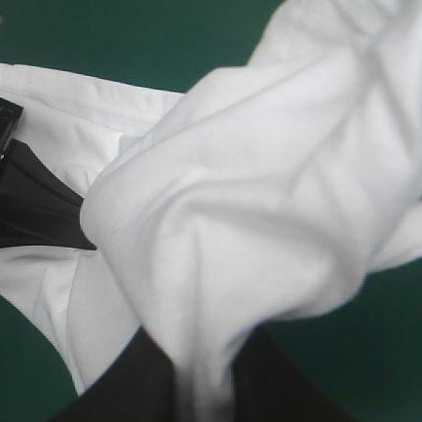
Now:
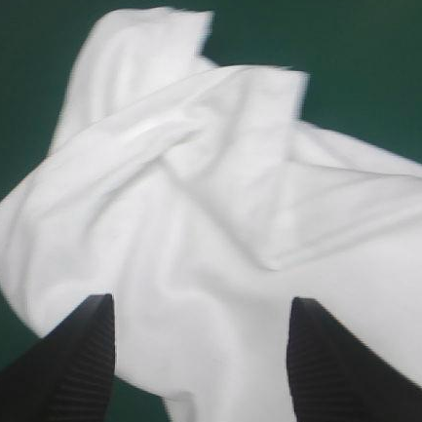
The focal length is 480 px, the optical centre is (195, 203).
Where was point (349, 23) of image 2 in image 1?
out of view
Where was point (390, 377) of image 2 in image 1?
on the gripper
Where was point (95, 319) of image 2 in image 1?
on the gripper
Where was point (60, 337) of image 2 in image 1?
on the gripper
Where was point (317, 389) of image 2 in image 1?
on the gripper
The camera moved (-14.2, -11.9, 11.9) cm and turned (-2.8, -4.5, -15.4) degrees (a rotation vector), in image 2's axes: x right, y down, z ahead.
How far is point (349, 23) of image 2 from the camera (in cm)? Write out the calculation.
Match in image 1: out of view, so can't triangulate
Depth ≈ 26.6 cm
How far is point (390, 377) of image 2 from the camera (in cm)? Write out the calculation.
Match in image 1: it moves with the camera, so can't triangulate
Depth ≈ 8.3 cm
